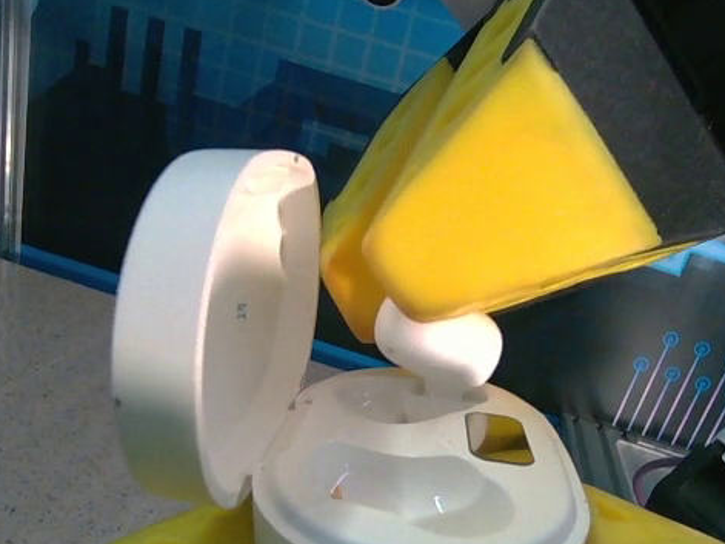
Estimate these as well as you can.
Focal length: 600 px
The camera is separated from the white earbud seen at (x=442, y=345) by 9 cm.
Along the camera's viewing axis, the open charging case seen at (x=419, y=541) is 5 cm out.
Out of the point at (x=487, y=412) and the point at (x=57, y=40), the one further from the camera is the point at (x=57, y=40).
